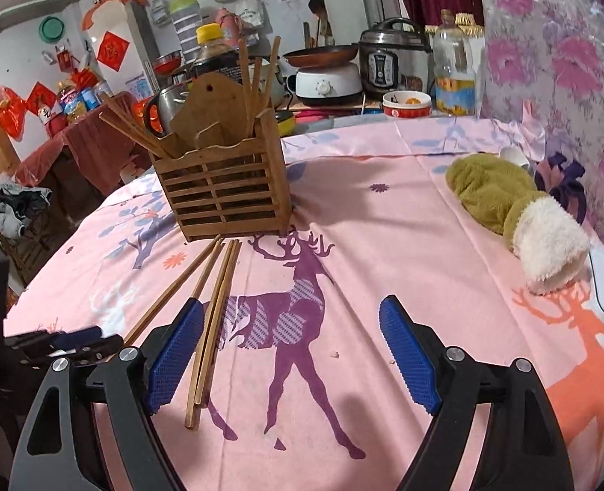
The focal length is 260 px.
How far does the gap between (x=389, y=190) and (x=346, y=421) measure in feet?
0.91

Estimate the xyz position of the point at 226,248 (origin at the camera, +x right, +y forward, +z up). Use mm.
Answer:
(-90, 306, -4)

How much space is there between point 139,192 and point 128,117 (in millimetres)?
358

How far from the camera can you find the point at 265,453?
0.430ft

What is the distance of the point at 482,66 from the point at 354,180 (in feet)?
1.60

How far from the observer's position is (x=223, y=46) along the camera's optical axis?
0.827ft

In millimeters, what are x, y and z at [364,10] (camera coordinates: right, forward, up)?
(514, 1386, 1796)

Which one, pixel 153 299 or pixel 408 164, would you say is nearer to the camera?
pixel 153 299

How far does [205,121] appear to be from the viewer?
0.28 meters

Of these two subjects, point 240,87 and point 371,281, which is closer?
point 371,281

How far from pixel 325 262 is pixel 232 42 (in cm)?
205.0

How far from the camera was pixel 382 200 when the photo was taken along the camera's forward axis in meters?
0.31

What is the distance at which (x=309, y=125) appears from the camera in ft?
2.18

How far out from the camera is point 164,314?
237 millimetres

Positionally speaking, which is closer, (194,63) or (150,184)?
(194,63)

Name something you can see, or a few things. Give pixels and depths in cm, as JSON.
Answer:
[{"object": "rice cooker", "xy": [394, 63], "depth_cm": 61.7}]

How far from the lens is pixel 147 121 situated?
844 millimetres

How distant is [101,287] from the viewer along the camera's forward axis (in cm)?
28.2
